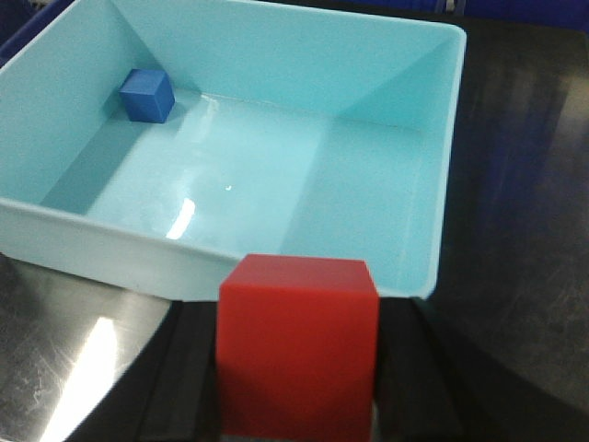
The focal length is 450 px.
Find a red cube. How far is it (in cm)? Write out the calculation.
Pixel: (297, 344)
Opposite edges: (216, 344), (375, 353)
Apparent size = sqrt((375 - 216)^2 + (353 - 344)^2) = 159 px
Real size: about 3.3 cm
Distance from the camera = focal length * real size / apparent size = 450 * 3.3 / 159 = 9.3 cm
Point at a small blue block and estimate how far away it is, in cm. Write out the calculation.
Pixel: (147, 97)
Opposite edges: (120, 96), (173, 96)
Apparent size = 173 - 120 = 53 px
Real size: about 4.9 cm
Distance from the camera = focal length * real size / apparent size = 450 * 4.9 / 53 = 41.6 cm
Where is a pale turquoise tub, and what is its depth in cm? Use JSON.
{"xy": [248, 175], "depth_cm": 39.6}
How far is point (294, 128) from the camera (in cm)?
42.9
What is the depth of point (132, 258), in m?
0.274
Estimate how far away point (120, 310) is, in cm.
32.3
